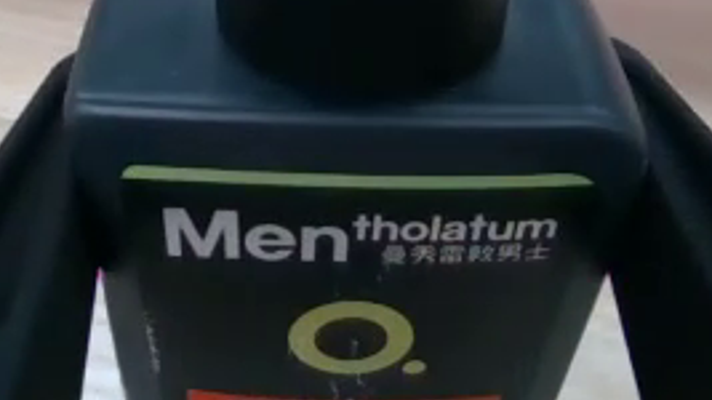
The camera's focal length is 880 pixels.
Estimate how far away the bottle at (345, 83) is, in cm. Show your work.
Actual size ~ 6.1 cm
Opposite edges: (89, 21), (643, 156)
Size in pixels = sqrt((643 - 89)**2 + (156 - 21)**2) = 570 px
Distance from the camera = focal length * actual size / size in pixels = 880 * 6.1 / 570 = 9.4 cm
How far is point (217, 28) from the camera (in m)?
0.097
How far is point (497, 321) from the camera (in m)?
0.102
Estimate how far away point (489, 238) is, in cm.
9.4
